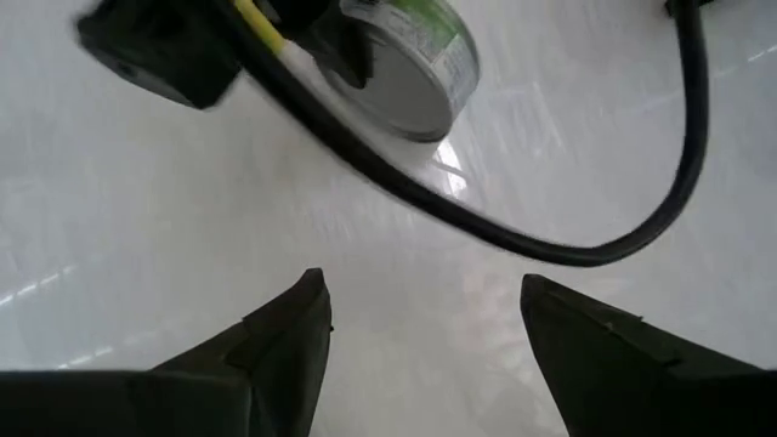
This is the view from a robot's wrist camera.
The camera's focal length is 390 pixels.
The gripper's remaining advance to be level with the tuna can @ (421, 84) is 9.7 cm.
Aiming the end effector at the tuna can @ (421, 84) requires, in the camera image, a move up.
